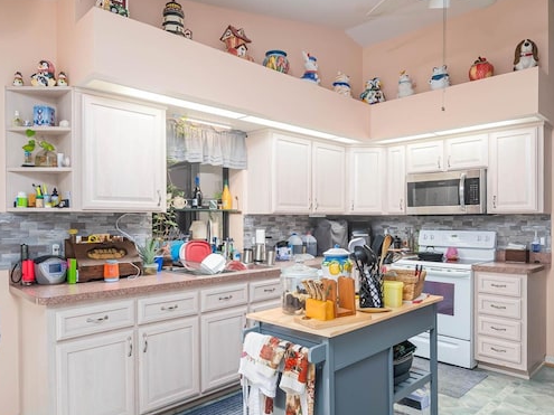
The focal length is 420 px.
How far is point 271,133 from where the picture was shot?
154 inches

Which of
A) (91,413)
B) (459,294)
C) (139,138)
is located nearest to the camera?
(91,413)

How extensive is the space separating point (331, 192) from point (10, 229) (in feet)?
9.29

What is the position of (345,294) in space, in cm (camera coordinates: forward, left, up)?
(196, -33, -42)

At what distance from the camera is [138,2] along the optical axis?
3.19 meters

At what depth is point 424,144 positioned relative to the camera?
169 inches

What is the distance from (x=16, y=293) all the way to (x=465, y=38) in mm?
4439

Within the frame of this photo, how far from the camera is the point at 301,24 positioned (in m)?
4.26

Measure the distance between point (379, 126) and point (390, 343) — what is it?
293 centimetres

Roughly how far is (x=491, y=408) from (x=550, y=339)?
132cm

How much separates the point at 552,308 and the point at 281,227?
2726mm

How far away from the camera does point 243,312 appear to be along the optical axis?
3197 mm

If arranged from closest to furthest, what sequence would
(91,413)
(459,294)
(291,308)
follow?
(291,308) < (91,413) < (459,294)

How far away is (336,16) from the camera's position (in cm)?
416

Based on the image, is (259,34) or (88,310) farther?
(259,34)

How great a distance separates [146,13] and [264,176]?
1.61 metres

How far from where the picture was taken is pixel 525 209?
3556mm

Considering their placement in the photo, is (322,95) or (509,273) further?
(322,95)

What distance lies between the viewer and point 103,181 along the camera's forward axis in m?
2.85

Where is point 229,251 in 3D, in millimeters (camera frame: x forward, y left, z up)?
(3869, 426, -403)

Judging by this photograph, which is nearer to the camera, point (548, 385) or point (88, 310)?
point (88, 310)

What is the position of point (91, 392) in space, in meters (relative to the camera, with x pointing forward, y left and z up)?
(2.47, 1.07, -1.07)

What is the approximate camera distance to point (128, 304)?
262 cm
